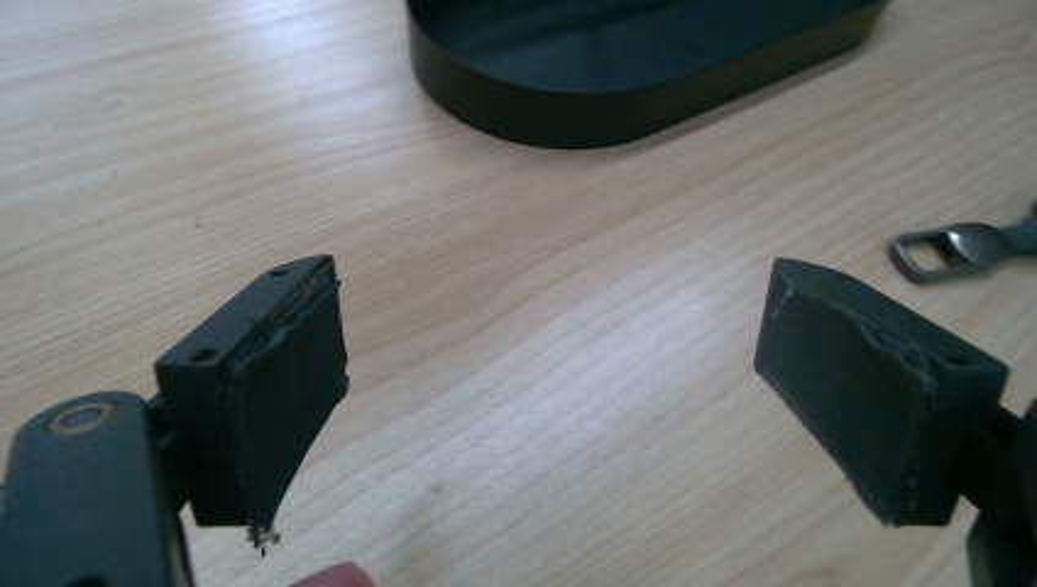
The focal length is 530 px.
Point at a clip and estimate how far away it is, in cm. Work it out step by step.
Pixel: (945, 245)
Edge pixels: (961, 224), (972, 272)
Size in the image = √((972 - 961)² + (272 - 224)²) = 49 px
Real size ≈ 2.0 cm
Depth = focal length · real size / size in the image = 530 · 2.0 / 49 = 21.6 cm
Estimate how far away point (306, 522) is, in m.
0.15
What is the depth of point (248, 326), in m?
0.08
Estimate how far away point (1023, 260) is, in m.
0.21
